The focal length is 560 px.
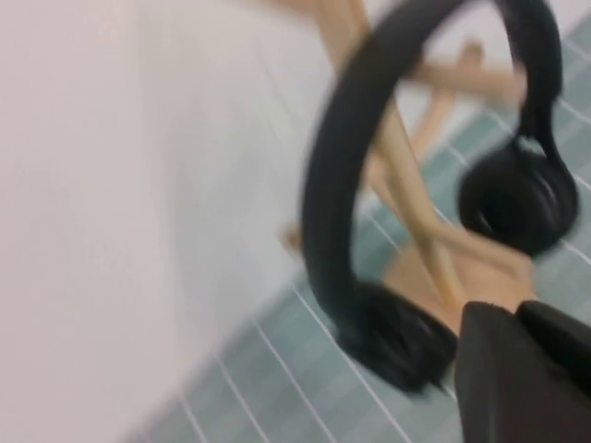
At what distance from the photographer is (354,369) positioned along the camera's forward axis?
1.678 feet

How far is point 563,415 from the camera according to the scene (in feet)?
0.24

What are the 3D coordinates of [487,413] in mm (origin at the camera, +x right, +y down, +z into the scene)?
(25, 24, 74)

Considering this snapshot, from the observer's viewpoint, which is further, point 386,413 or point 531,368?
point 386,413

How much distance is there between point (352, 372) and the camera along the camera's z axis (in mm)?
512

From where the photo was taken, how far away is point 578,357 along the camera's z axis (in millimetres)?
90

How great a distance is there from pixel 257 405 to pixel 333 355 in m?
0.09

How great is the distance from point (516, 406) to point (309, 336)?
482 millimetres

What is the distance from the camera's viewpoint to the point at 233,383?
56.5cm

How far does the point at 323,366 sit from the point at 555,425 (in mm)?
470

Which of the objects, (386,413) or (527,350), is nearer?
(527,350)

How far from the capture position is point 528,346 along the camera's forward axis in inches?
3.73

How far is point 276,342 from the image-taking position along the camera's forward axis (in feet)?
1.85

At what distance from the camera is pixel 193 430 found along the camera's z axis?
0.56 m

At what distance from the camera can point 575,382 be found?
0.274 ft

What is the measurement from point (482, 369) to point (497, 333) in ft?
0.04

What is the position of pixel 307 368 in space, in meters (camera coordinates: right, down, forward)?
(0.009, 0.135, 0.535)

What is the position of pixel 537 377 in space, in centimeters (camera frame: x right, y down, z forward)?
(3.6, 2.2, 8.4)

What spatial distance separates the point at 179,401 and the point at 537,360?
0.54 metres
